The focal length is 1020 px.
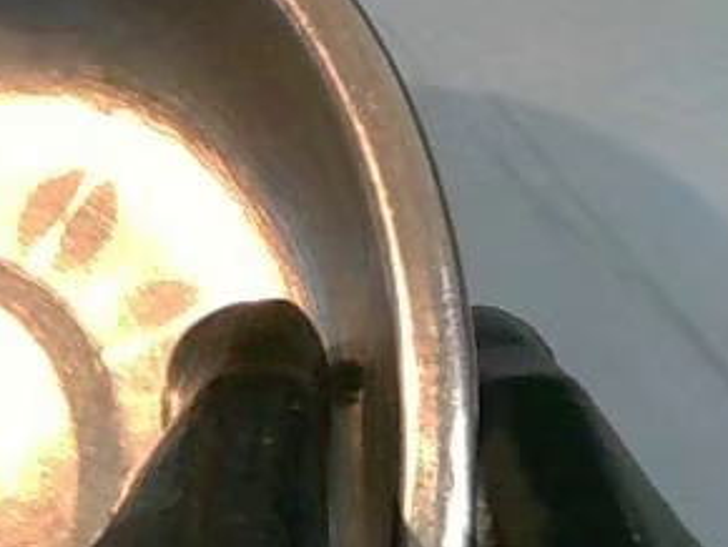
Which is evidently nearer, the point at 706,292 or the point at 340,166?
the point at 340,166

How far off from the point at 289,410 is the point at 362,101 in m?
0.028

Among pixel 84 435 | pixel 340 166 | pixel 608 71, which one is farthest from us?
pixel 608 71

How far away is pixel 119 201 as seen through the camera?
0.437ft

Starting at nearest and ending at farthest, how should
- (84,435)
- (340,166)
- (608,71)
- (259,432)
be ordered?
(259,432)
(340,166)
(84,435)
(608,71)

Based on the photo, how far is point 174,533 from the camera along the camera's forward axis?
0.209 feet

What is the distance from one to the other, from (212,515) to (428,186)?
31 mm

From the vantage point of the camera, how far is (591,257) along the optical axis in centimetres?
13.3

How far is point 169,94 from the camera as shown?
12.8 cm

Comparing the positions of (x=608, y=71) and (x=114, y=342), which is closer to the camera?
(x=114, y=342)

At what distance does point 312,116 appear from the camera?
97 millimetres

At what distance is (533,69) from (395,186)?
0.263 ft

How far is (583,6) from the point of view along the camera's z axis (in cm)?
15.6

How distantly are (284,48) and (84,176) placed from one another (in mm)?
50

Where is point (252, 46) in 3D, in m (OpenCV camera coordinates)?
(-0.012, -0.024, 0.106)

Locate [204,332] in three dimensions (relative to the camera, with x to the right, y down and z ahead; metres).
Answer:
(-0.013, 0.005, 0.085)

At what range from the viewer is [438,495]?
70 millimetres

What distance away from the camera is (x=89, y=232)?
0.134 metres

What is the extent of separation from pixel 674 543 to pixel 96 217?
0.092 meters

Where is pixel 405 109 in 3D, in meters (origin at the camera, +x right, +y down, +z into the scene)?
(0.003, -0.013, 0.085)

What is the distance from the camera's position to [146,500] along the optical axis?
6.7cm

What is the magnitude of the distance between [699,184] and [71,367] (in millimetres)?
82

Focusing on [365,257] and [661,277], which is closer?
[365,257]
